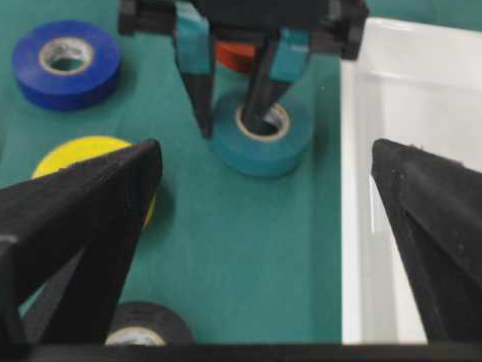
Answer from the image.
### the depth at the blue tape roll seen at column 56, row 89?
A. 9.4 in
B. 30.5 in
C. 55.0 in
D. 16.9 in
D.

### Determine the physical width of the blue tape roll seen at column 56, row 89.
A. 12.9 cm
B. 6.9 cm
B.

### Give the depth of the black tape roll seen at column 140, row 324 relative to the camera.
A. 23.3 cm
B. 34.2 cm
B.

